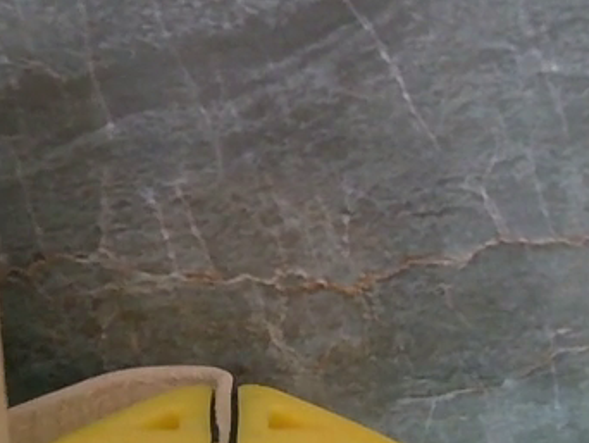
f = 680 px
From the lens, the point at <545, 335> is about ten centimetres away.
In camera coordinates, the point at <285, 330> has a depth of nine centimetres.
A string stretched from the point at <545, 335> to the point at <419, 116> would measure four centimetres.
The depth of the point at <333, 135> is eight centimetres.
